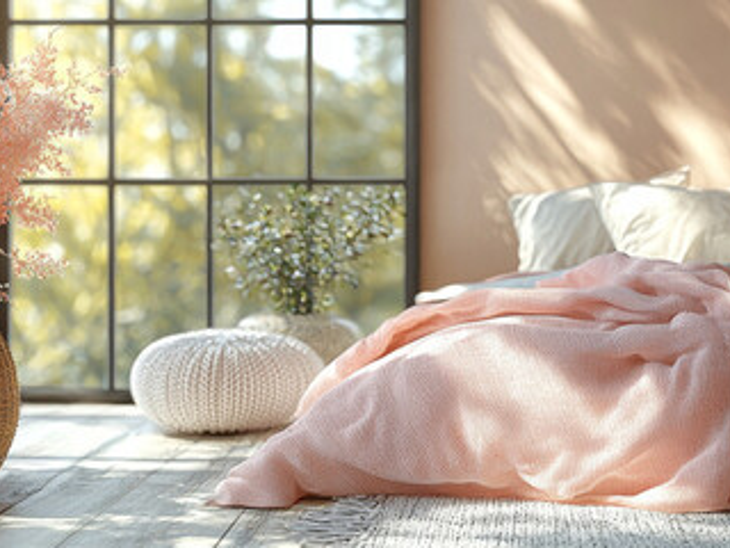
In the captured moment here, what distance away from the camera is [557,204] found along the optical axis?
5.41 metres

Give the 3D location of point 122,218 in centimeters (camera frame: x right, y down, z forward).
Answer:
(-92, -21, 591)

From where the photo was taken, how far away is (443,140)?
576 cm

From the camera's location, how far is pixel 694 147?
5.66 metres

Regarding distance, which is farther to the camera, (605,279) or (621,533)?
(605,279)

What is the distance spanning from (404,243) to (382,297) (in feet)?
0.77

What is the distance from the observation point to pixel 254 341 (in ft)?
15.7

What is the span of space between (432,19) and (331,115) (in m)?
0.52

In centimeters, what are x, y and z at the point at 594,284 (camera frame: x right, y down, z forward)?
(59, 3, 390)

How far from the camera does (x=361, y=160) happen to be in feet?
19.2

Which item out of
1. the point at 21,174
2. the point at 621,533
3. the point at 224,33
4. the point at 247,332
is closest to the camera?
the point at 621,533

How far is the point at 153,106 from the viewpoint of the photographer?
5904mm

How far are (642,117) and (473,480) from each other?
268 cm

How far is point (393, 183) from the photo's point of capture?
5801mm

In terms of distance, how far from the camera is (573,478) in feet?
10.7

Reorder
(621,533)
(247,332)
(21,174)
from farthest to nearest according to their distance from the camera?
(247,332), (21,174), (621,533)

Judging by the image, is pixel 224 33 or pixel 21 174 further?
pixel 224 33

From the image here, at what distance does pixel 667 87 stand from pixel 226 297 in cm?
184

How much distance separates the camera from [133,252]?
592 centimetres

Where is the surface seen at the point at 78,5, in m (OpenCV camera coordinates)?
(-1.09, -1.02, 5.94)

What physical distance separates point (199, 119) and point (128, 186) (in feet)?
1.20

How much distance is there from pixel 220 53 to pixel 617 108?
1507 mm

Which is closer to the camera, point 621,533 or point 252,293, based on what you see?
point 621,533
